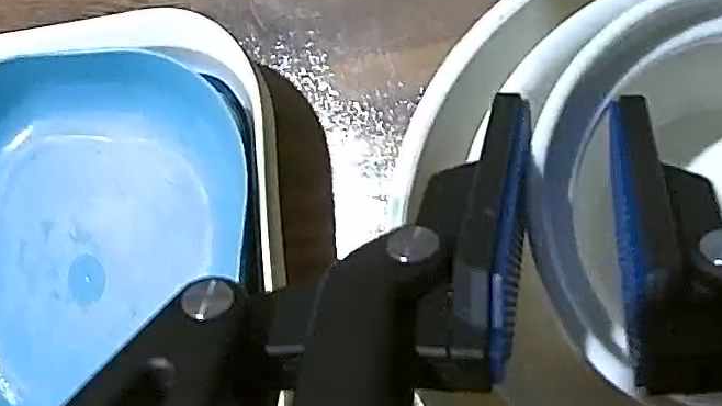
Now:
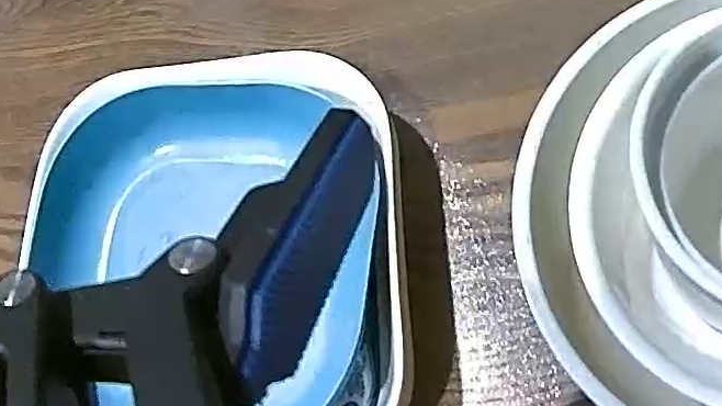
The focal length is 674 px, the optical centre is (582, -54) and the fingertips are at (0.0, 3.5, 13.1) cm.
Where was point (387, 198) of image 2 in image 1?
[258, 181]
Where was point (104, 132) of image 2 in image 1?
out of view
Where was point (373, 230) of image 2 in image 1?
[244, 221]
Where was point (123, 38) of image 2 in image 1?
out of view
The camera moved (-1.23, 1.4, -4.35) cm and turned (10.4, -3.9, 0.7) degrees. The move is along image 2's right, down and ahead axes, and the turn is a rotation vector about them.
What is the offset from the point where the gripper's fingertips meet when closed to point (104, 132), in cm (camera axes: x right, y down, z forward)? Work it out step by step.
Same point in image 1: out of view, so can't triangulate
Depth by eye ≈ 19.0 cm
Right of the camera ≈ -17.1 cm
Down from the camera ≈ 6.6 cm
Offset = (right, down, depth) - fingertips = (-17.1, 6.6, 19.0) - (0.0, 3.5, 13.1) = (-17.1, 3.1, 5.9) cm
If I closed now, would that point be between the fingertips? no
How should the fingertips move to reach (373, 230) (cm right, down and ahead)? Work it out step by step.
Same point in image 1: (244, 221)
Lens distortion: too large to triangulate
Depth by eye ≈ 17.0 cm
Right of the camera ≈ -5.8 cm
Down from the camera ≈ 7.9 cm
Offset = (right, down, depth) - fingertips = (-5.8, 7.9, 17.0) - (0.0, 3.5, 13.1) = (-5.8, 4.4, 3.9) cm
If I closed now, would that point be between the fingertips? no
